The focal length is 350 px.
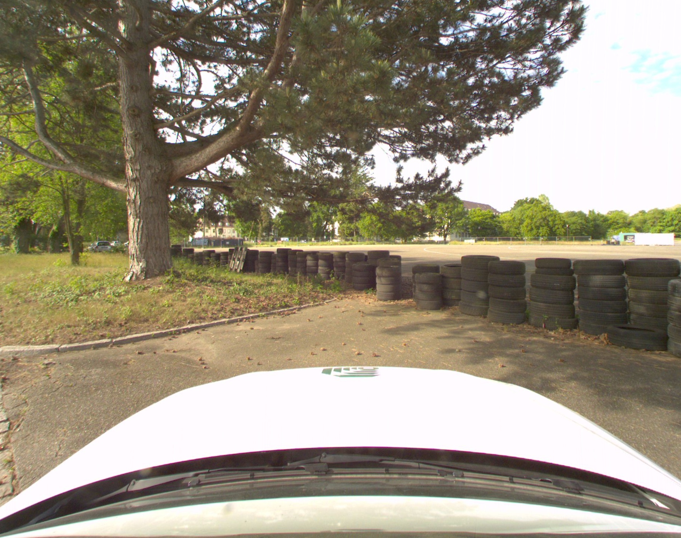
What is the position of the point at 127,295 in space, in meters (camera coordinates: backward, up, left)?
(-7.49, -0.53, 4.46)

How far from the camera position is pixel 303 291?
342 inches

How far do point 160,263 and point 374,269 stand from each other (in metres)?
5.86

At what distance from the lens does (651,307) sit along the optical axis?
5.02 meters

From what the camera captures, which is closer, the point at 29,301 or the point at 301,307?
the point at 301,307

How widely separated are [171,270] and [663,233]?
94803mm

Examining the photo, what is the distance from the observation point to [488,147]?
8835mm

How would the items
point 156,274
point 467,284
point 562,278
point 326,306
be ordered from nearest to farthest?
point 562,278 < point 467,284 < point 326,306 < point 156,274

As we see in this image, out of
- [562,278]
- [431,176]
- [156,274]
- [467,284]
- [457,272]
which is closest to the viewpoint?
[562,278]

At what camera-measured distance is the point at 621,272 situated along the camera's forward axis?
18.4 feet

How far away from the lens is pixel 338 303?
8289mm

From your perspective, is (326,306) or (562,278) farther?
(326,306)

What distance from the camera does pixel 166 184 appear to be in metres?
9.02

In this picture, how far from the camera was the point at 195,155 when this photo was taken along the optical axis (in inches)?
423

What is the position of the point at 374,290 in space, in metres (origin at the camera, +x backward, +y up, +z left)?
(-10.01, -0.59, -0.98)

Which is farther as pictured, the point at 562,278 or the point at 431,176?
the point at 431,176

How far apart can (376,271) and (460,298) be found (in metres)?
2.20

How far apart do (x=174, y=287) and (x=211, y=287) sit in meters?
0.80

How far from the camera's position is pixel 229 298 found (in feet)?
24.6

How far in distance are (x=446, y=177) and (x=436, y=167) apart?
63cm

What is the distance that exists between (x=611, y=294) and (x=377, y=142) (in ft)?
13.8

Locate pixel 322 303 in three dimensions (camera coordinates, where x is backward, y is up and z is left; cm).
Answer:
(-823, -78, 42)

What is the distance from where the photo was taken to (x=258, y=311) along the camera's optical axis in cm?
716
